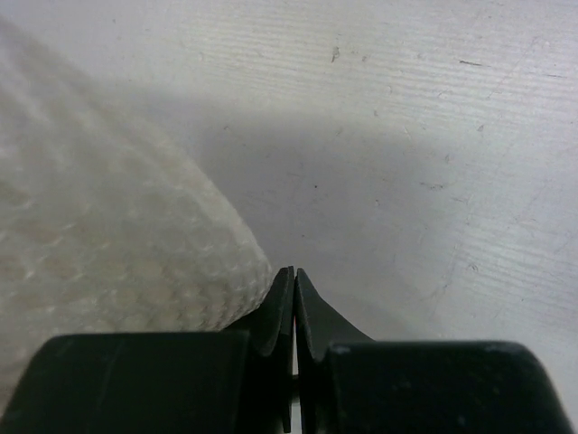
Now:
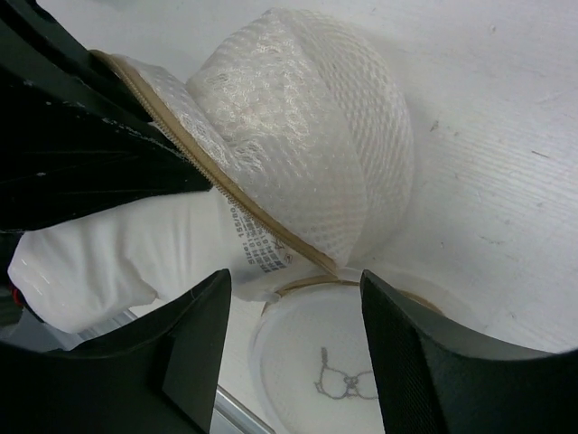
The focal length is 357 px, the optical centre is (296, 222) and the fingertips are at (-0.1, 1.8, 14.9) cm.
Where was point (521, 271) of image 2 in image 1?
[473, 214]
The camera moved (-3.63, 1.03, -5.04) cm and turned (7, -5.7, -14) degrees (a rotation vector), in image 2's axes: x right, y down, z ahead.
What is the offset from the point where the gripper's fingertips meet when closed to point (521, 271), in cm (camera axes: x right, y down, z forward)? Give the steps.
Same point in image 1: (473, 214)
Lens distortion: small
Corrected for the turn = (473, 214) rotated by (-7, 5.7, 14) degrees = (513, 309)
Disparity in y = 309 − 271 = 38 px
Pixels from centre = 309 − 222 = 87 px
Depth = (focal length × move down − pixels from centre × move ahead) / disparity = (357 × 1.03 − 87 × (-5.04)) / 38 = (367.71 − (-438.48)) / 38 = 806.19 / 38 = 21.2 cm
Right of the camera ≈ 13.6 cm
Down from the camera ≈ 2.9 cm
Offset = (right, down, depth) − fingertips = (13.6, 2.9, 21.2) − (-0.1, 1.8, 14.9) = (13.7, 1.1, 6.3) cm
Would closing now pinch that exact spot? no
